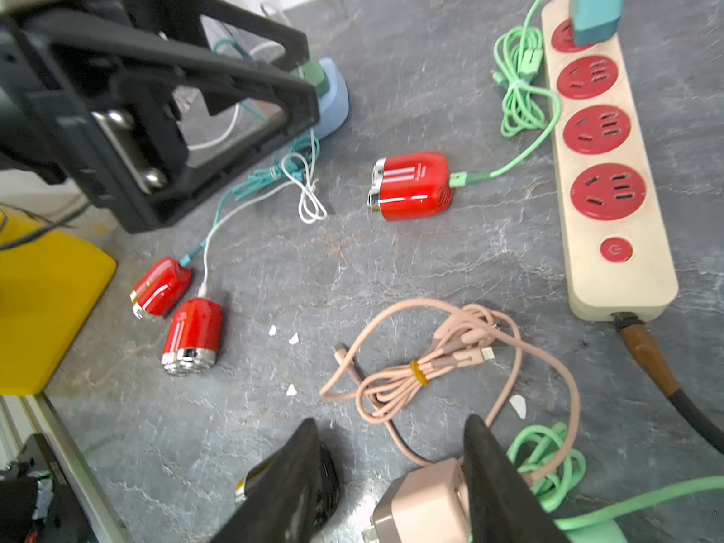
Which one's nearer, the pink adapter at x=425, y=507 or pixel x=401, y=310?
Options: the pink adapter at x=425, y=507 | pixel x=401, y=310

the pink adapter at x=425, y=507

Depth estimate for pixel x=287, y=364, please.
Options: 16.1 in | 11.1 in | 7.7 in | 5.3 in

11.1 in

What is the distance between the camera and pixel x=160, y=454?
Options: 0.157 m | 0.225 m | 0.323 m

0.323 m

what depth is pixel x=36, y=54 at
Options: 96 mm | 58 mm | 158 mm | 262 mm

96 mm

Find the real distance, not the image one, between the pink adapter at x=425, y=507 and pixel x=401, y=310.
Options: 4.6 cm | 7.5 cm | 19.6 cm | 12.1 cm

12.1 cm

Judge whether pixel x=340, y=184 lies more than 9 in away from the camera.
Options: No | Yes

Yes

